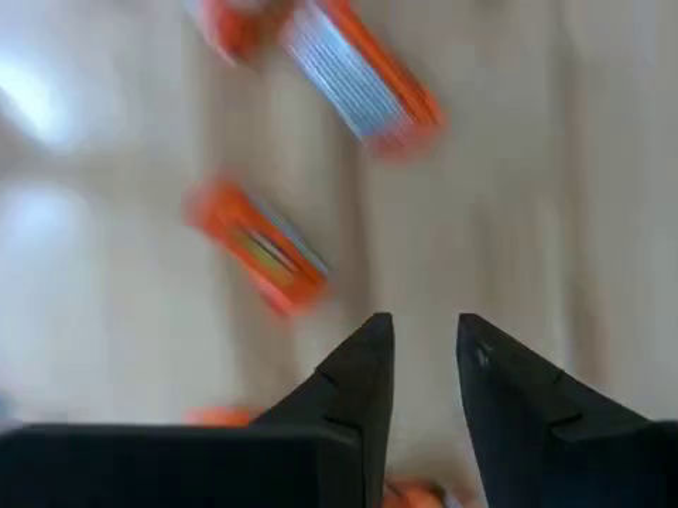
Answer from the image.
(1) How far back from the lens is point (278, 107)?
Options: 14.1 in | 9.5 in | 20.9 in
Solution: 9.5 in
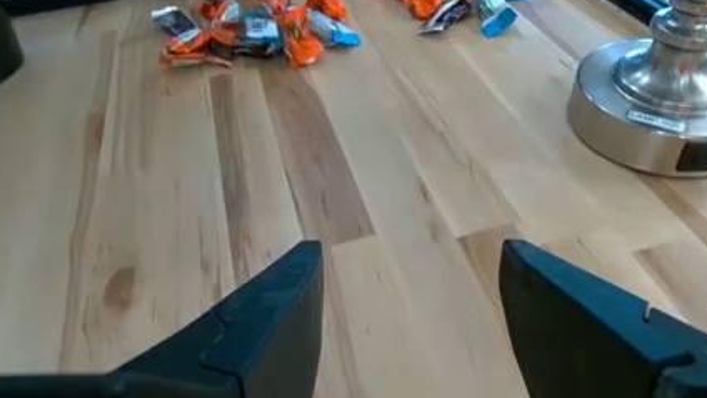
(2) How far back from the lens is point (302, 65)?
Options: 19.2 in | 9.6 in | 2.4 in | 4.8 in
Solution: 19.2 in
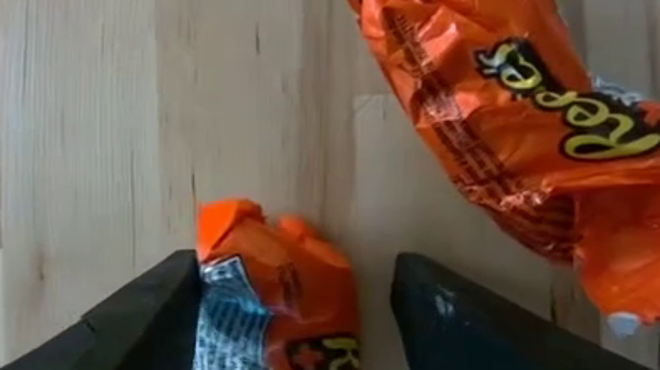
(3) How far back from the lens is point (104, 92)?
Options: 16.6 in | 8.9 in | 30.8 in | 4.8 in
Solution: 4.8 in
